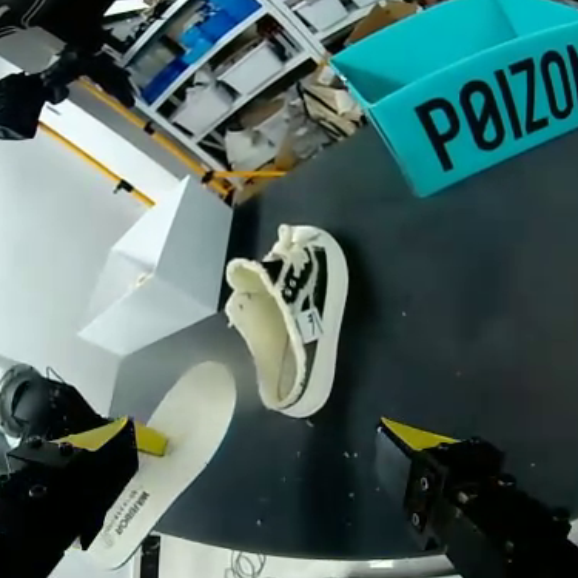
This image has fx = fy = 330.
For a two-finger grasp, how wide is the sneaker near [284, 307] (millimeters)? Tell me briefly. From the image, the width of the sneaker near [284, 307] is estimated at 134 mm.
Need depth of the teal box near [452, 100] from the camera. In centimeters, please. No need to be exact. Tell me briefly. The teal box near [452, 100] lies at roughly 26 cm from the camera.
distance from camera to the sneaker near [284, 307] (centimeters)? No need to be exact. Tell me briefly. The distance from the camera to the sneaker near [284, 307] is 33 cm.
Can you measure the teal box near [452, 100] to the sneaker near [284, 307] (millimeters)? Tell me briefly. The teal box near [452, 100] and the sneaker near [284, 307] are 309 mm apart.
